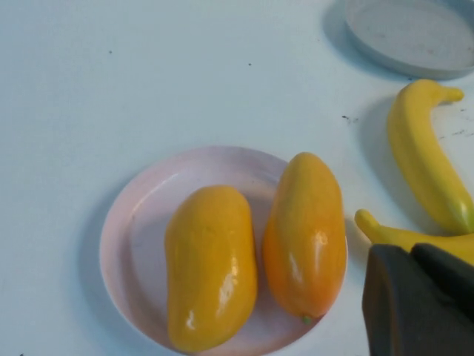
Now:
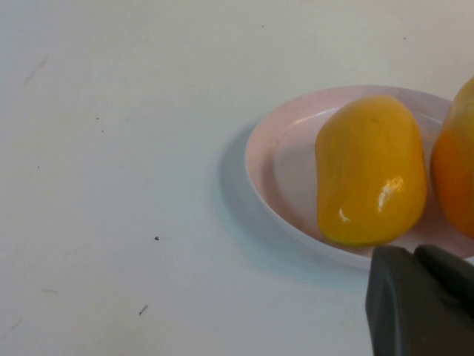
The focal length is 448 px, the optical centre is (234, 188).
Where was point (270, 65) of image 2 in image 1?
[121, 110]
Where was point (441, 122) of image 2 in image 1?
[277, 178]
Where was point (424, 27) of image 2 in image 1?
[267, 47]
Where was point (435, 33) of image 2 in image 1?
[277, 54]
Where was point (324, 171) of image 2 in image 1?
[171, 277]
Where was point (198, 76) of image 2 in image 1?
[46, 130]
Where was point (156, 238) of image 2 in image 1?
[21, 355]
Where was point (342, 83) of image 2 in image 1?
[192, 129]
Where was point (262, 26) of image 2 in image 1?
[110, 52]
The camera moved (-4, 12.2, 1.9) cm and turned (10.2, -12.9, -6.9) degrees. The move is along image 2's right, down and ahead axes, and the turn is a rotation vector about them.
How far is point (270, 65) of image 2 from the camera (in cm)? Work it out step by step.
Same point in image 1: (121, 110)
Lens distortion: small
Without the rotation = (121, 110) rotated by (-10.2, 12.9, 6.9) degrees = (230, 185)
Disparity in y = 185 − 65 = 120 px
Pixels from centre = 185 − 188 = -3 px
Depth = (focal length × move down − pixels from centre × move ahead) / disparity = (448 × 12.2 − (-3) × 1.9) / 120 = (5465.6 − (-5.7)) / 120 = 5471.3 / 120 = 45.6 cm
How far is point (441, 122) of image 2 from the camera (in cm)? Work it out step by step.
Same point in image 1: (277, 178)
Lens distortion: small
Without the rotation = (277, 178) rotated by (-10.2, 12.9, 6.9) degrees = (380, 272)
Disparity in y = 272 − 122 = 150 px
Pixels from centre = 272 − 188 = 84 px
Depth = (focal length × move down − pixels from centre × move ahead) / disparity = (448 × 12.2 − 84 × 1.9) / 150 = (5465.6 − 159.6) / 150 = 5306 / 150 = 35.4 cm
